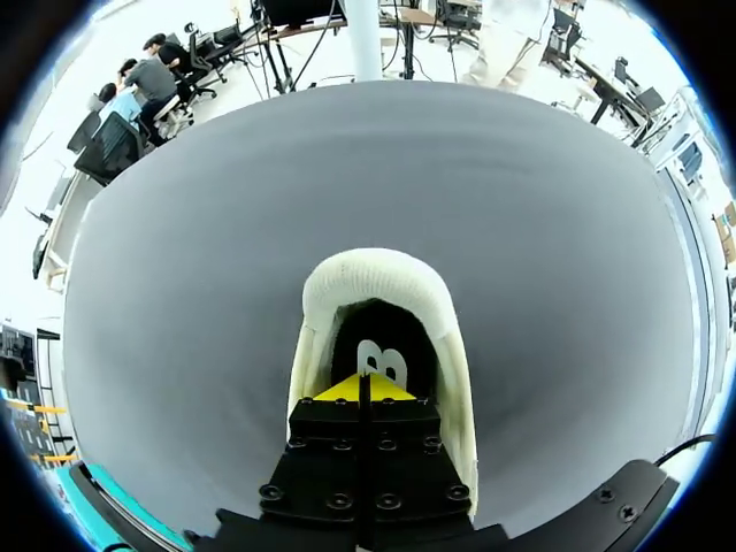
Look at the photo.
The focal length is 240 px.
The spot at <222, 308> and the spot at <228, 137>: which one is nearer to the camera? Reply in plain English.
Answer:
Pretty sure it's the spot at <222, 308>.
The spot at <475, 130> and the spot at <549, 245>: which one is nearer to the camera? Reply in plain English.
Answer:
Pretty sure it's the spot at <549, 245>.
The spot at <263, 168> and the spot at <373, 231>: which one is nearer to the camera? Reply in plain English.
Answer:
Pretty sure it's the spot at <373, 231>.
